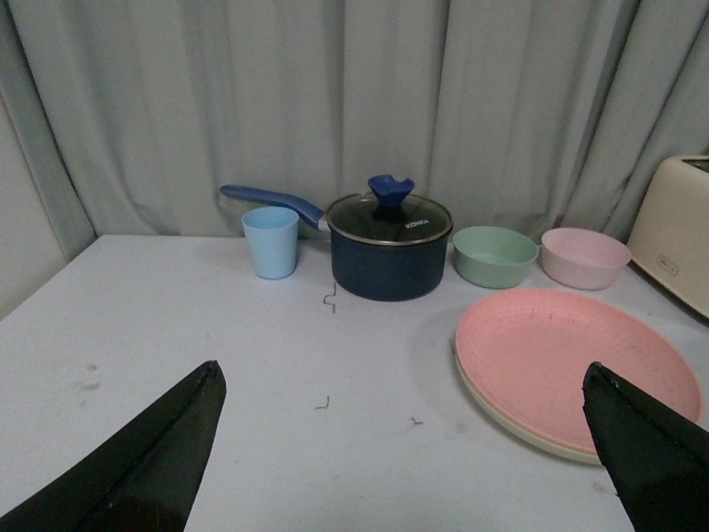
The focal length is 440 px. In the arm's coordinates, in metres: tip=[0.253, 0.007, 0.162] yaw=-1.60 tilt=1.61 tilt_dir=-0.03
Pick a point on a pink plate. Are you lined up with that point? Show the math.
Pink plate: at (527, 343)
Where the gripper would land if it went straight down: below the image
Offset right in the image ≈ 0.200 m
Offset up in the image ≈ 0.326 m
Image right, in the arm's axes = (cos(yaw), sin(yaw)) = (cos(-1.60), sin(-1.60)) = (-0.029, -1.000)
Image up, in the arm's axes = (-sin(yaw), cos(yaw)) = (1.000, -0.029)
Move = offset right × image right + offset up × image up = 0.200 × (-0.029, -1.000) + 0.326 × (1.000, -0.029) = (0.320, -0.209) m
Goal = tip + move = (0.253, 0.007) + (0.320, -0.209) = (0.573, -0.202) m
Length of the move = √(0.320² + (-0.209)²) = 0.382 m
Lined up (within 0.02 m)? 0.382 ≥ 0.02, so no
